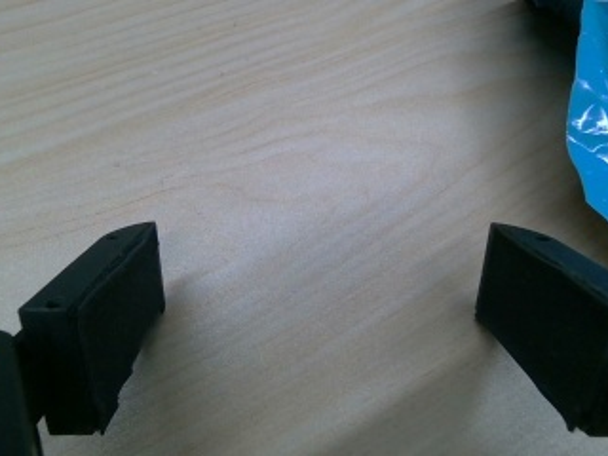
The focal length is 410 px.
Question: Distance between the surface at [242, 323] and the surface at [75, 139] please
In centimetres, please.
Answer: Close to 8 cm.

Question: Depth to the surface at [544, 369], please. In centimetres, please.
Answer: The surface at [544, 369] sits about 7 cm away.

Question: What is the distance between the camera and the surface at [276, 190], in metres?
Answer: Looks like 0.12 m.

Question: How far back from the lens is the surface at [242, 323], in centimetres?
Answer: Close to 10 cm.

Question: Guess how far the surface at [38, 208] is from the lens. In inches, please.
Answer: 4 in.

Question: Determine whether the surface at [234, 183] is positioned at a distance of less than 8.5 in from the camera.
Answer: yes

